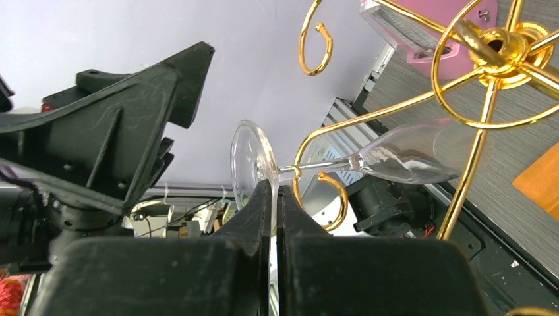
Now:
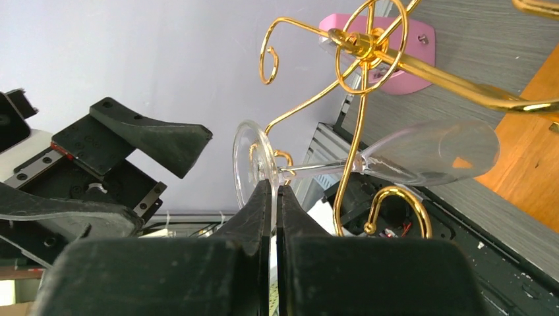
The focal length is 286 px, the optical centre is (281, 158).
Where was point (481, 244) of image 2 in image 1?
[515, 263]
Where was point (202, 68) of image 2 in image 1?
[211, 26]
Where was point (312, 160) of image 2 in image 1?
[326, 140]
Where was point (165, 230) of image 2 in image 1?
[163, 203]
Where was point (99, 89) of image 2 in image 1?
[89, 44]
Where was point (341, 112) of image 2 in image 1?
[364, 90]
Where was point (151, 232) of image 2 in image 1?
[147, 204]
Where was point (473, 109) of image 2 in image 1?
[533, 109]
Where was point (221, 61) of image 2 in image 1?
[235, 20]
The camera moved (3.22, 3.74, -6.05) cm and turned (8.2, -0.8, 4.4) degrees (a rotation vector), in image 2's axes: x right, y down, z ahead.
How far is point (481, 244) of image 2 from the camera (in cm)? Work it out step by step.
Same point in image 1: (515, 263)
Lens distortion: small
Corrected for the turn = (515, 263) rotated by (-8.2, 0.8, -4.4) degrees = (546, 294)
Parallax in x = 546 − 481 = 65 px
Pixels from centre = 546 − 281 = 265 px
Depth = (focal length × move right − pixels from centre × move ahead) / parallax = (286 × 3.22 − 265 × (-6.05)) / 65 = (920.92 − (-1603.25)) / 65 = 2524.17 / 65 = 38.8 cm
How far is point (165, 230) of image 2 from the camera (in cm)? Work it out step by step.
Same point in image 1: (163, 203)
Lens distortion: small
Corrected for the turn = (163, 203) rotated by (-8.2, 0.8, -4.4) degrees = (169, 255)
Parallax in y = 255 − 230 = 25 px
Pixels from centre = 255 − 158 = 97 px
Depth = (focal length × move down − pixels from centre × move ahead) / parallax = (286 × 3.74 − 97 × (-6.05)) / 25 = (1069.64 − (-586.85)) / 25 = 1656.49 / 25 = 66.3 cm
